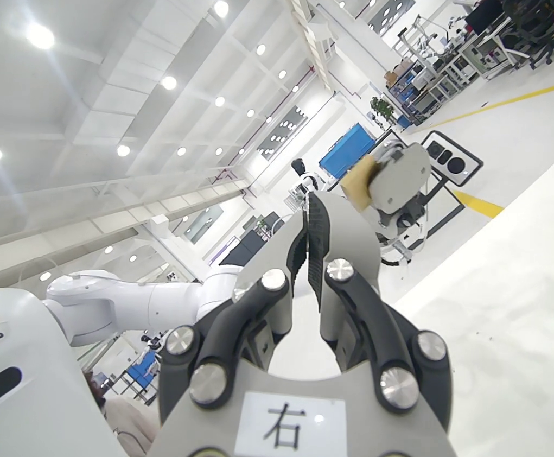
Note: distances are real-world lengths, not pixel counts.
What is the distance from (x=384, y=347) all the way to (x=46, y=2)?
3.61 meters

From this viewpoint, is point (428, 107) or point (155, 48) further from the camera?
point (428, 107)

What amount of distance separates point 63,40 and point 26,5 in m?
0.48

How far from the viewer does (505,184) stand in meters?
1.79

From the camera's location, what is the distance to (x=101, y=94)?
3071 millimetres

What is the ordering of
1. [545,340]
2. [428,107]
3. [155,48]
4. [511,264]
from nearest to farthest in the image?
[545,340]
[511,264]
[155,48]
[428,107]

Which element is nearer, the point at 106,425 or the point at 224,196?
the point at 106,425

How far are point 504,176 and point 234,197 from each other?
547.7cm

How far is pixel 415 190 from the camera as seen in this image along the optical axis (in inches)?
8.39

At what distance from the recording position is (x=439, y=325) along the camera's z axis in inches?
16.96

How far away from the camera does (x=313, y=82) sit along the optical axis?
610.9 centimetres

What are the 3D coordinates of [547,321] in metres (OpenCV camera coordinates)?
(0.319, 0.112, 0.280)

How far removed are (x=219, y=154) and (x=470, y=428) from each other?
6.94 metres

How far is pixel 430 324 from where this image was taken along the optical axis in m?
0.45

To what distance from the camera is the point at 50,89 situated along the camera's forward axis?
276.6cm

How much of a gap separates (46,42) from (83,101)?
81.7cm

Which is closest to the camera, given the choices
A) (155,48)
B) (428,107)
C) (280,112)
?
(155,48)

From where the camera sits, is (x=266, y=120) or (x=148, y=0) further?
(x=266, y=120)

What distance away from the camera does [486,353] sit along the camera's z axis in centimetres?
32.4

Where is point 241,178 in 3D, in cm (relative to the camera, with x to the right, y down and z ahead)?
(-91.6, -134.4, 683.0)

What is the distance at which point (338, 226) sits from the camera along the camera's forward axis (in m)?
0.10

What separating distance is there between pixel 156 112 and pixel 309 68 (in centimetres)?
395.5

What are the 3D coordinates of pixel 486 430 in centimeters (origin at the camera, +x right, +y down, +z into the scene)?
(22.3, 21.8, 26.2)
